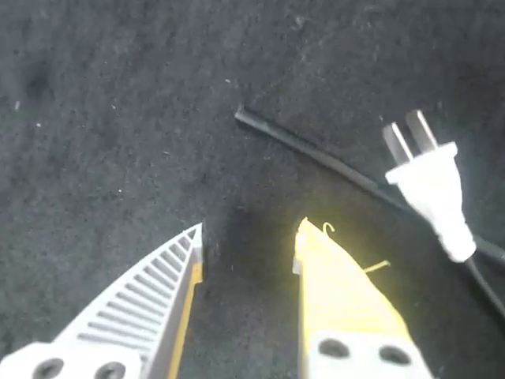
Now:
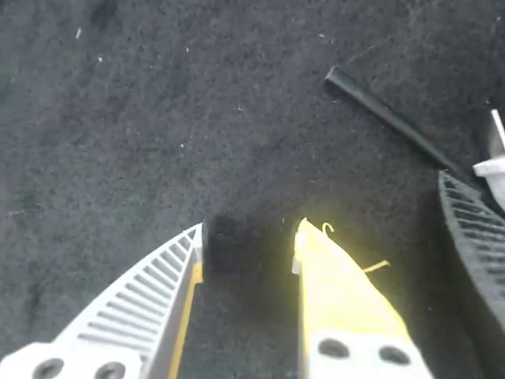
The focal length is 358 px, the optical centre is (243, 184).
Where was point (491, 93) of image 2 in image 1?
[382, 111]
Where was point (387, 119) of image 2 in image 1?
[294, 145]
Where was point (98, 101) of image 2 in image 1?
[41, 161]
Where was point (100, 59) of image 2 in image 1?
[38, 125]
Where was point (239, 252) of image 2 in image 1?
hidden
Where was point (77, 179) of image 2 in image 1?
[31, 233]
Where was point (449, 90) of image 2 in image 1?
[344, 113]
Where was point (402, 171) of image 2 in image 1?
[316, 188]
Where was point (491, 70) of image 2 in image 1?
[378, 91]
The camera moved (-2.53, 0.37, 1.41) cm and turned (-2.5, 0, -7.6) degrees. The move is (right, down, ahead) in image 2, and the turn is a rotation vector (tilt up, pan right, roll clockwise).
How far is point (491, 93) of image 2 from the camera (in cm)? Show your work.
In image 1: (382, 111)
Lens distortion: small
With the camera's turn undone = (382, 111) rotated by (2.5, 0, 7.6) degrees = (393, 114)
Disparity in x = 393 - 491 = -98 px
Pixels from centre = 393 - 243 = 150 px
Depth = (focal length * move right - pixels from centre * move ahead) / disparity = (358 * (-2.53) - 150 * 1.41) / (-98) = (-905.74 - 211.5) / (-98) = -1117.24 / (-98) = 11.4 cm
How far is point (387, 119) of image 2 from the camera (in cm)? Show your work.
In image 1: (294, 145)
Lens distortion: small
With the camera's turn undone = (294, 145) rotated by (2.5, 0, 7.6) degrees = (300, 136)
Disparity in x = 300 - 387 = -87 px
Pixels from centre = 300 - 243 = 57 px
Depth = (focal length * move right - pixels from centre * move ahead) / disparity = (358 * (-2.53) - 57 * 1.41) / (-87) = (-905.74 - 80.37) / (-87) = -986.11 / (-87) = 11.3 cm
